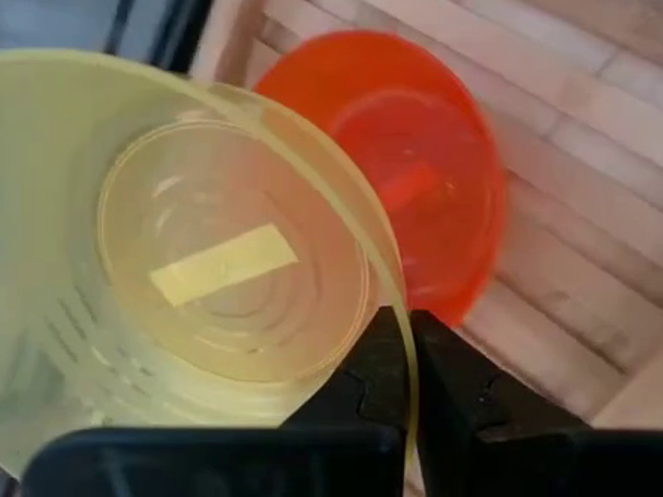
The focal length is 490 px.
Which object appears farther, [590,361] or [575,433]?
[590,361]

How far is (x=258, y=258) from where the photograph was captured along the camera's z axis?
5.06 inches

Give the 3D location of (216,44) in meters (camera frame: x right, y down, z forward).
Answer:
(-0.055, -0.099, 0.238)

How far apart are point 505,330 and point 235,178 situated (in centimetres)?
13.2

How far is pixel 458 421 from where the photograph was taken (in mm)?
63

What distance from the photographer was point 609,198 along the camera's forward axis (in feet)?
0.557

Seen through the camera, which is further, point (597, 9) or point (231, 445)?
point (597, 9)

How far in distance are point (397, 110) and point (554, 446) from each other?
0.173 metres

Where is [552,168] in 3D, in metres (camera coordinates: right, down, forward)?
(0.085, -0.031, 0.180)

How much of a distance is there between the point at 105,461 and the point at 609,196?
18.2 cm

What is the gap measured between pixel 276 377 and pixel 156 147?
2.72 inches

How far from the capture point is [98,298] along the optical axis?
0.466ft

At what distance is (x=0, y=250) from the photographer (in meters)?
0.129

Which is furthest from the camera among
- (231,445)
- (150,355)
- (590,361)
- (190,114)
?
(590,361)

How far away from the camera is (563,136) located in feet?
0.581

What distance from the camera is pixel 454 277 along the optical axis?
0.192 metres

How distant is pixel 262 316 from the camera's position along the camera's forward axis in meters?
0.134

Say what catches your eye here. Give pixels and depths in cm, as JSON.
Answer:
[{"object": "yellow bowl", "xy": [132, 259], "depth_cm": 13.8}, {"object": "orange bowl", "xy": [409, 163], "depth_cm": 19.9}]
